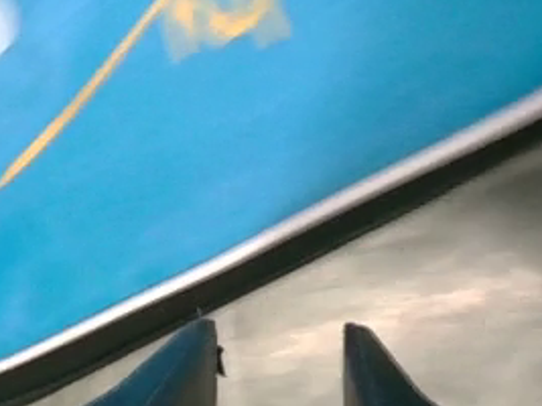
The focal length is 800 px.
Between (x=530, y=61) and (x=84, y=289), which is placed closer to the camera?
(x=530, y=61)

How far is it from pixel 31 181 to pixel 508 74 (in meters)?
0.105

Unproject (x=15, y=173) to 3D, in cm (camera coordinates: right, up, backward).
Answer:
(-5.7, 0.6, -18.0)

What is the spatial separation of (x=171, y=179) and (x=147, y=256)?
0.063 feet

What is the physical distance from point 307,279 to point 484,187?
0.164 ft

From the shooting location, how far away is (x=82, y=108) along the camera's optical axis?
16.8 centimetres

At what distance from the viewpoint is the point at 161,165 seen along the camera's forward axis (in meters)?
0.165

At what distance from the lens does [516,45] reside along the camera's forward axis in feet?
0.434

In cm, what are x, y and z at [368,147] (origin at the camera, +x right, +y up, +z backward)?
(1.8, 1.0, -14.7)

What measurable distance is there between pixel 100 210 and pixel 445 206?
0.247ft

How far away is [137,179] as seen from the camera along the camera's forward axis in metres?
0.168

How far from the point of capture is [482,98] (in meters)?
0.137

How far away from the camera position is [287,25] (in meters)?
0.146

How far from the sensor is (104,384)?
0.771ft

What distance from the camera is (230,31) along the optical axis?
0.150m

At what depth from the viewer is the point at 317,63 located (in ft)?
0.478

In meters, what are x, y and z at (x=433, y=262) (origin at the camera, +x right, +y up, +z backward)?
(0.037, -0.014, -0.180)

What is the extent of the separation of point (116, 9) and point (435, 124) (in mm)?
66

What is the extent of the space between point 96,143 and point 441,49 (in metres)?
0.075
